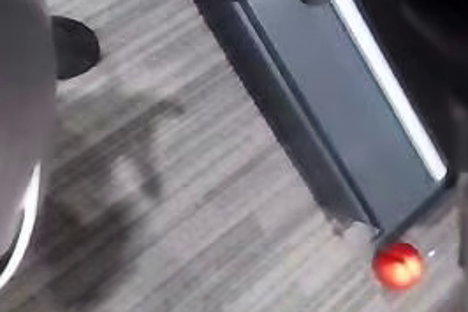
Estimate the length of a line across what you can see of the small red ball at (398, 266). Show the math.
True span ≈ 6.2 cm
Opposite edges: (373, 266), (423, 266)
Span in the image = 423 − 373 = 50 px
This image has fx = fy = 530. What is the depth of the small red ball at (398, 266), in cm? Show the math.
Depth = focal length × true span ÷ span in the image = 530 × 6.2 ÷ 50 = 65.7 cm
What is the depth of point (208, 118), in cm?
64.0
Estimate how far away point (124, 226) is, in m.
0.605
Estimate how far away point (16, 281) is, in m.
0.567
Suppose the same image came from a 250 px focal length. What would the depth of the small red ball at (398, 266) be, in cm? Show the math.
Depth = focal length × true span ÷ span in the image = 250 × 6.2 ÷ 50 = 31.0 cm
